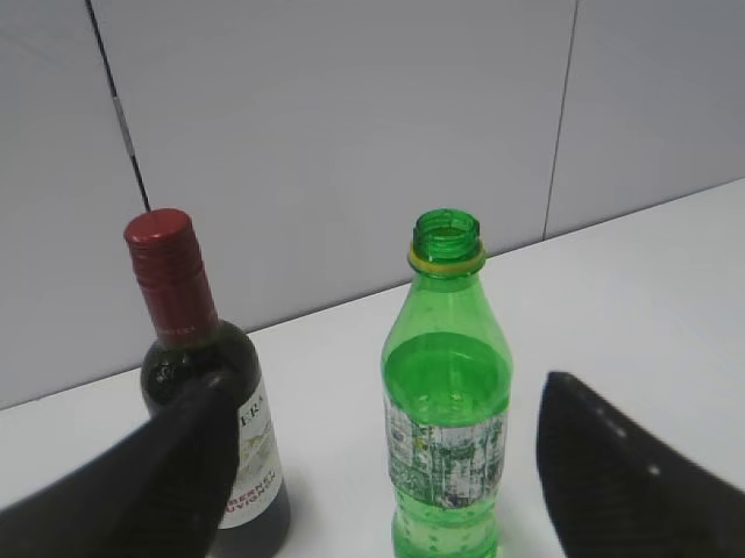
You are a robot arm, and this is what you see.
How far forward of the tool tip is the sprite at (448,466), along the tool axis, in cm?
11.8 cm
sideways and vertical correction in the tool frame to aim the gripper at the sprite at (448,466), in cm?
Right 3.1 cm, down 11.2 cm
